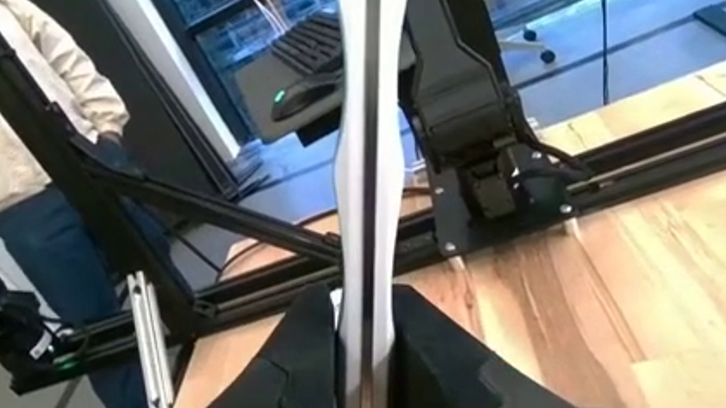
Estimate how far from the lens the point near (363, 109) is. I need it in cm. Just the number.

8.1

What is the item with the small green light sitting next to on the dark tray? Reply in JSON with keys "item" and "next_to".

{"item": "black computer mouse", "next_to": "black keyboard"}

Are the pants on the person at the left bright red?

No, the pants are dark blue.

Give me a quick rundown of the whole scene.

The gripper's black jaws and a pale vertical bar fill the middle of the view, over a light wood surface edged with black metal rails. A black mechanism is mounted on the rail, and someone in a light top and blue pants is at the left. Behind that there's a keyboard and mouse on a dark tray, plus a window and a grey floor.

Guess how far the spot at pixel (548, 201) is from the lens. I need it in cm. Just the number.

52.7

